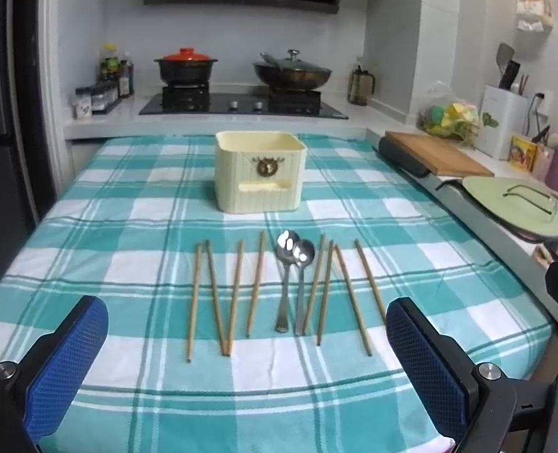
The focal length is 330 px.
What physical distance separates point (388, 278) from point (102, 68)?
1.307 meters

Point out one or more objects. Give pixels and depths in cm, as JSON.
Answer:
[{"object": "cream holder", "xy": [259, 170], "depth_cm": 57.1}, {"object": "checked tablecloth", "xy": [117, 225], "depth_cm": 52.8}]

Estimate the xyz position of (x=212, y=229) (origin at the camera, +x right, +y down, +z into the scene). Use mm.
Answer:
(-111, 5, 554)

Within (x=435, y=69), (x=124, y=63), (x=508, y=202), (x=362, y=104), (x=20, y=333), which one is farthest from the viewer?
(x=362, y=104)

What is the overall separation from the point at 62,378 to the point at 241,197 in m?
0.529

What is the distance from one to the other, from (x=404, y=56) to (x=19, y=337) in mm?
1405

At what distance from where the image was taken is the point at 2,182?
0.831 metres

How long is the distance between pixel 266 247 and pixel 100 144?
73.5cm

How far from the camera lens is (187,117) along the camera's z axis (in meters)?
0.979

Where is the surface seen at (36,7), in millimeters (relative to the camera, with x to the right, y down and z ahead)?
(-662, -608, 591)

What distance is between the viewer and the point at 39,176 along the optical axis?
2.808ft

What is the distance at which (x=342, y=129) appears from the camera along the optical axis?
105.5 cm

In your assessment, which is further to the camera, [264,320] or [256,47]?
[256,47]

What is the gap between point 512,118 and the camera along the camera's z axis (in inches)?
34.77

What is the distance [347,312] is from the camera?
41.8 centimetres

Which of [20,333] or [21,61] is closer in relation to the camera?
[20,333]

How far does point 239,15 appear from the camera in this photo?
1.268 meters

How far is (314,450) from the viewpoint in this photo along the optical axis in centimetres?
25.3
